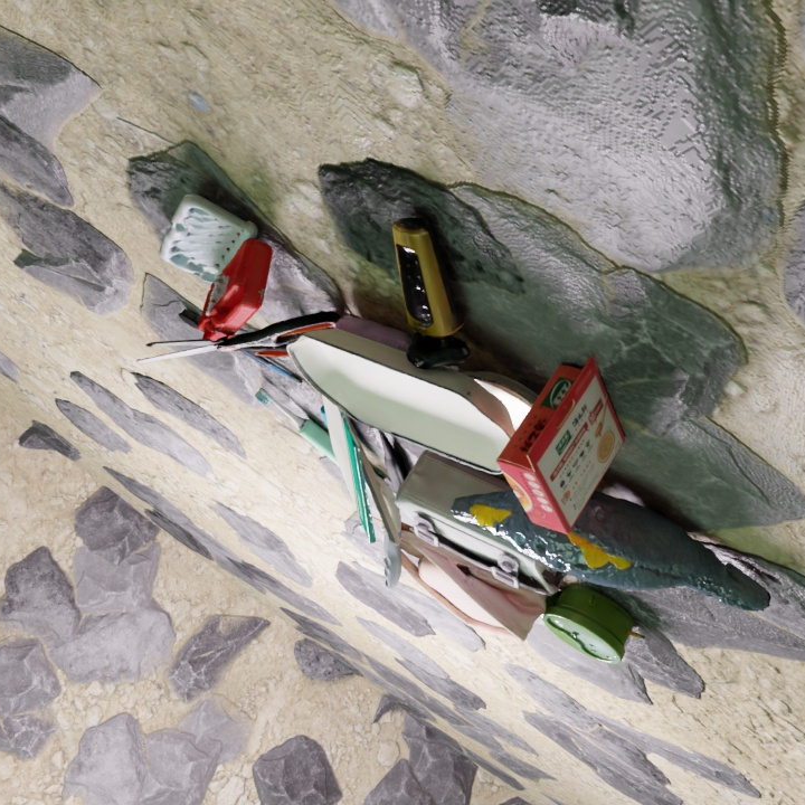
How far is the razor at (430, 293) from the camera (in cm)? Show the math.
Opposite edges: (395, 221), (444, 367)
Physical size across the line of sight ≈ 13.4 cm
Apparent size = √((444 − 395)² + (367 − 221)²) = 154 px
Focal length ≈ 1030 px
Depth = focal length × physical size / apparent size = 1030 × 13.4 / 154 = 89.6 cm
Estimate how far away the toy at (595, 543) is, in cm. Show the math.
Opposite edges: (452, 504), (767, 591)
Physical size across the line of sight ≈ 33.7 cm
Apparent size = √((767 − 452)² + (591 − 504)²) = 327 px
Depth = focal length × physical size / apparent size = 1030 × 33.7 / 327 = 106.1 cm
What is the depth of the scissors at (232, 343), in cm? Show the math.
Opposite edges: (138, 359), (336, 322)
Physical size across the line of sight ≈ 21.8 cm
Apparent size = √((336 − 138)² + (359 − 322)²) = 201 px
Depth = focal length × physical size / apparent size = 1030 × 21.8 / 201 = 111.7 cm
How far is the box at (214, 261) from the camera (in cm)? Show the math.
Opposite edges: (206, 199), (206, 340)
Physical size across the line of sight ≈ 14.9 cm
Apparent size = 340 − 199 = 141 px
Depth = focal length × physical size / apparent size = 1030 × 14.9 / 141 = 108.8 cm
